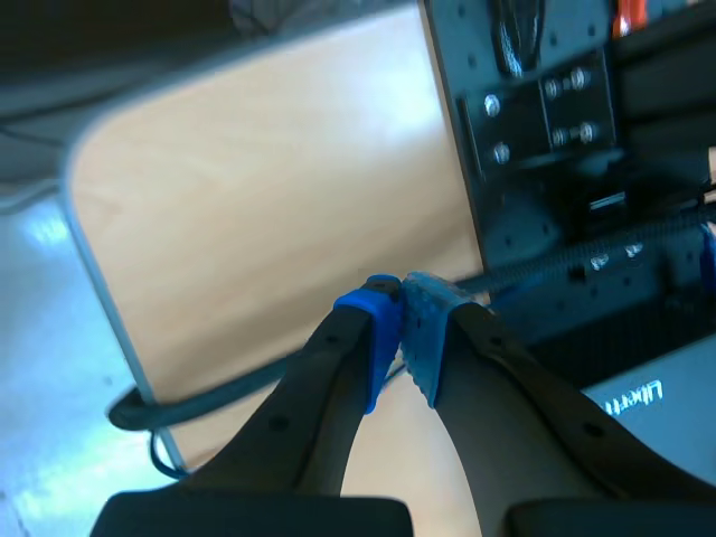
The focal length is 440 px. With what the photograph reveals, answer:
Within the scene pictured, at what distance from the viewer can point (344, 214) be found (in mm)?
283

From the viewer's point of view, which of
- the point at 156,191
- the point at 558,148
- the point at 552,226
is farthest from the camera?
the point at 552,226

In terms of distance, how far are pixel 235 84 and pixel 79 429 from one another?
104.1cm

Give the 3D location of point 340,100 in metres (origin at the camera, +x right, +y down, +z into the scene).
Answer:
(-0.013, -0.109, 0.270)

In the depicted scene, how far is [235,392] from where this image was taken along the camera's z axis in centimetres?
25.9

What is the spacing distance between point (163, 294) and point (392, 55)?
8.04 inches

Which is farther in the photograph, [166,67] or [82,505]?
[82,505]

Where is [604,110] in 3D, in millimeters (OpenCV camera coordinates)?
(134, -93, 241)

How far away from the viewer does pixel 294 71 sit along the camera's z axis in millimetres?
261

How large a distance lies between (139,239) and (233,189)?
0.062 m

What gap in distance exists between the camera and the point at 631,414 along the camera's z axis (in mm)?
266

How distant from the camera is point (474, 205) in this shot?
11.66 inches

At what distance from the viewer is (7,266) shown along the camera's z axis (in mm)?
907

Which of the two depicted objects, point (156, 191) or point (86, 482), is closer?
point (156, 191)

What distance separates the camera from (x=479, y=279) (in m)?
0.271

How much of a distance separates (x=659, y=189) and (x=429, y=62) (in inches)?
6.28

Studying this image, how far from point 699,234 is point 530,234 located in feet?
0.488

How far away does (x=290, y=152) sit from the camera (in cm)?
26.9

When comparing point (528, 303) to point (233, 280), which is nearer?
point (233, 280)

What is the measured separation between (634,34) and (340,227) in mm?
187

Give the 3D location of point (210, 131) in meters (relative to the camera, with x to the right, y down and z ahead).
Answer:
(-0.088, -0.085, 0.256)

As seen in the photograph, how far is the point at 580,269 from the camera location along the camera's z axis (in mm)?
313

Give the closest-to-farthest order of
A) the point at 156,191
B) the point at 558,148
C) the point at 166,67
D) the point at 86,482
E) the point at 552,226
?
1. the point at 156,191
2. the point at 558,148
3. the point at 552,226
4. the point at 166,67
5. the point at 86,482
